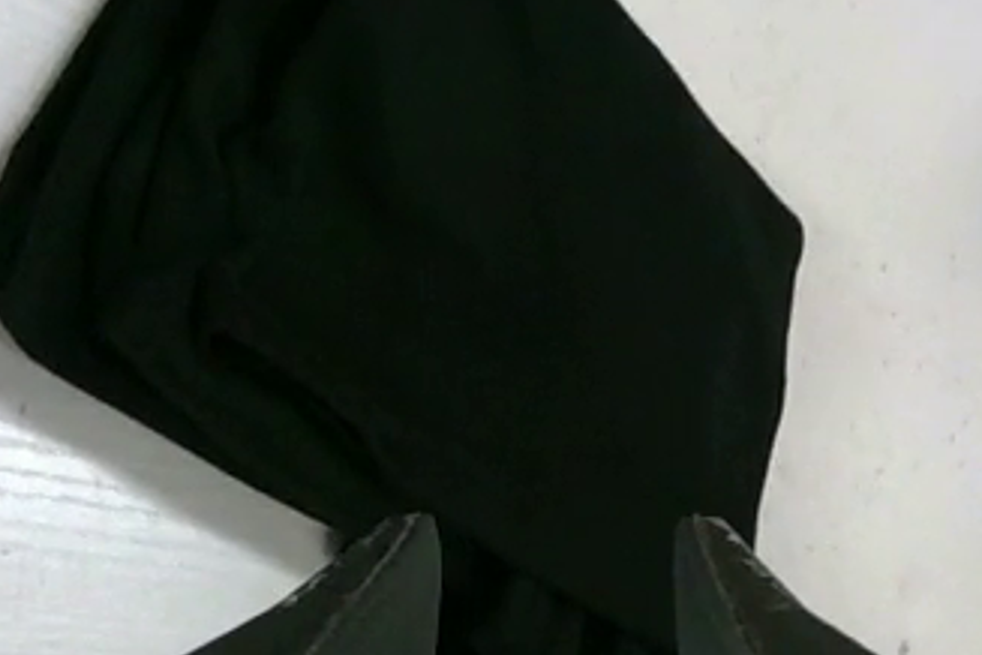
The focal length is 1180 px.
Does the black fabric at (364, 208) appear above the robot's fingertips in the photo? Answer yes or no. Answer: Yes.
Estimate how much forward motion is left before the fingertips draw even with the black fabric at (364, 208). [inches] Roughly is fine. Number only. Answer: 4
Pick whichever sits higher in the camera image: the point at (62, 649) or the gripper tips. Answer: The gripper tips.
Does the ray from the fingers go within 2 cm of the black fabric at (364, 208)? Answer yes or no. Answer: No.
